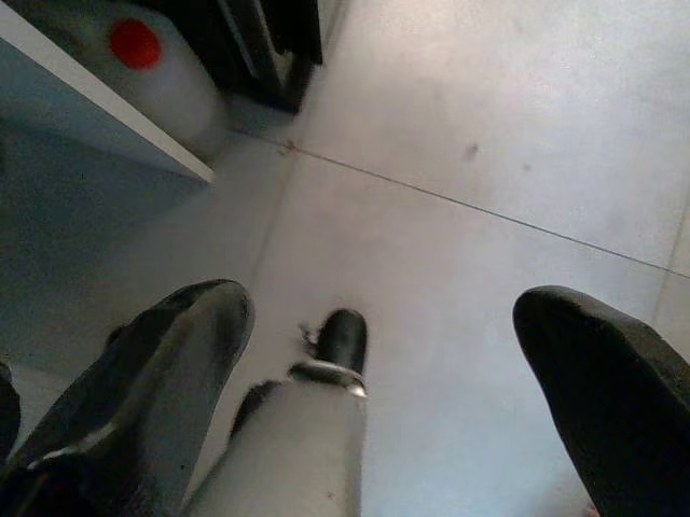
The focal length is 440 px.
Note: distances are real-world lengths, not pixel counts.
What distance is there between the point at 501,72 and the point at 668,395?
65.1 cm

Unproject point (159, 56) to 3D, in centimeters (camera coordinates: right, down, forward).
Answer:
(-17.6, -18.8, 40.9)

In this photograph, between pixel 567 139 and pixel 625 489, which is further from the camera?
pixel 567 139

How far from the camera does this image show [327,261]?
2.004 feet

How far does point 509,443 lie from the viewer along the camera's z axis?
603mm

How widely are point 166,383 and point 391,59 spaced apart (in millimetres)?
641

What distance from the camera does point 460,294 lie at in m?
0.609

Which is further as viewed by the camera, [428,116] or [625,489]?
[428,116]

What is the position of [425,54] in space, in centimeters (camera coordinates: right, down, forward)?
(11.6, -28.8, 62.1)

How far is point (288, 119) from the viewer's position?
623 millimetres

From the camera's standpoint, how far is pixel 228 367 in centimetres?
9.8

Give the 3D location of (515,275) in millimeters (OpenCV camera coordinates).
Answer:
(241, 30, 611)

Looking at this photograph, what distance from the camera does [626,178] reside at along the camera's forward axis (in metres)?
0.616

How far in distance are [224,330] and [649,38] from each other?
779mm

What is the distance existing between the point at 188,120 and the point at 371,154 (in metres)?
0.249

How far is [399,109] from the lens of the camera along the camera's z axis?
62.0 cm

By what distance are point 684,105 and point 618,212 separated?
18.4 centimetres

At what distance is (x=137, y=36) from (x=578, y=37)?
1.919 feet

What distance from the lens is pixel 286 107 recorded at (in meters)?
0.613

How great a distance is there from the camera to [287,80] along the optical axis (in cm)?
58.0

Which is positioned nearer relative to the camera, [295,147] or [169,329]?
[169,329]
